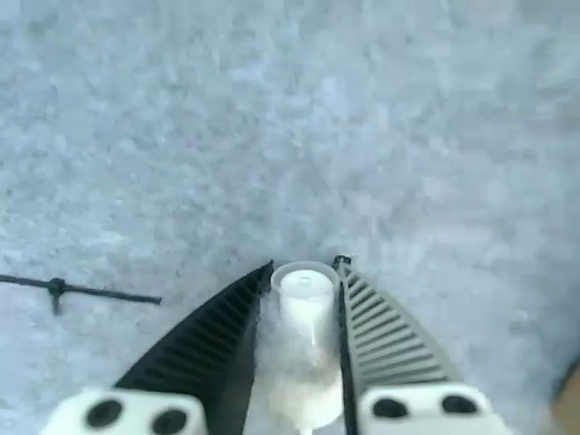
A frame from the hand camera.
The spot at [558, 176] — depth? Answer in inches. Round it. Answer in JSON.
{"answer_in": 4}
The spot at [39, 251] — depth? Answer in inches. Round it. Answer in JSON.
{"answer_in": 5}
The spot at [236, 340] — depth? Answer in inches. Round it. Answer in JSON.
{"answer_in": 4}
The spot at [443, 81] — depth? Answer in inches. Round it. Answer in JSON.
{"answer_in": 4}
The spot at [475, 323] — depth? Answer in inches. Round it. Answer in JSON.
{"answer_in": 5}
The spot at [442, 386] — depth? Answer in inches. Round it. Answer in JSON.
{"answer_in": 3}
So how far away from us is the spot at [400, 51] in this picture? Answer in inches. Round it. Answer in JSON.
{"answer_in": 4}
